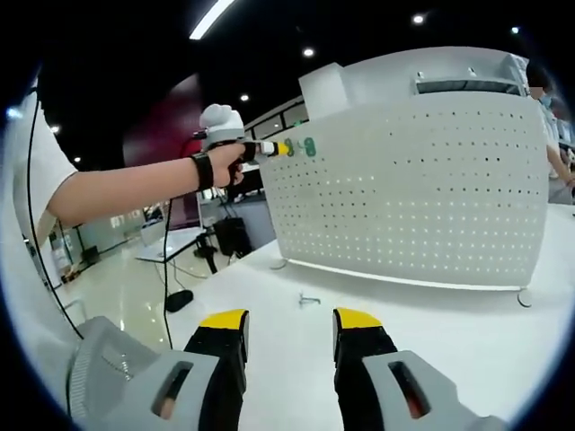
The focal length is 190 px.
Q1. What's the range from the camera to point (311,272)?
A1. roughly 19.7 inches

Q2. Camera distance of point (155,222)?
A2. roughly 132.7 inches

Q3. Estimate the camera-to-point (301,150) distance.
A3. roughly 16.4 inches

